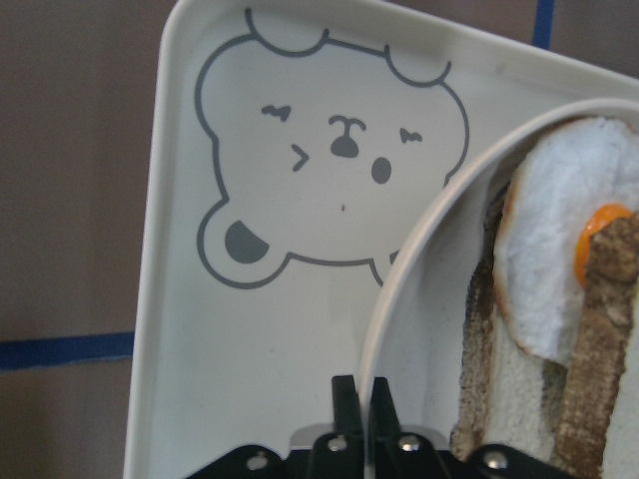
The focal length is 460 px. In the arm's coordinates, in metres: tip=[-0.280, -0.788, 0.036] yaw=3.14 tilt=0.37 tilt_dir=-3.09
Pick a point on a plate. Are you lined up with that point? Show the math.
Plate: at (314, 122)
Spot straight below the gripper: (323, 373)
Offset right in the image ≈ -0.001 m
Offset up in the image ≈ 0.102 m
Image right, in the arm's axes = (cos(yaw), sin(yaw)) = (cos(3.14), sin(3.14)) = (-1.000, 0.002)
Image up, in the arm's axes = (-sin(yaw), cos(yaw)) = (-0.002, -1.000)
Move = offset right × image right + offset up × image up = -0.001 × (-1.000, 0.002) + 0.102 × (-0.002, -1.000) = (0.001, -0.102) m
New position = tip + move = (-0.280, -0.788) + (0.001, -0.102) = (-0.279, -0.890) m
Distance to move = √(0.001² + (-0.102)²) = 0.102 m
Lined up (within 0.02 m)? 0.102 ≥ 0.02, so no
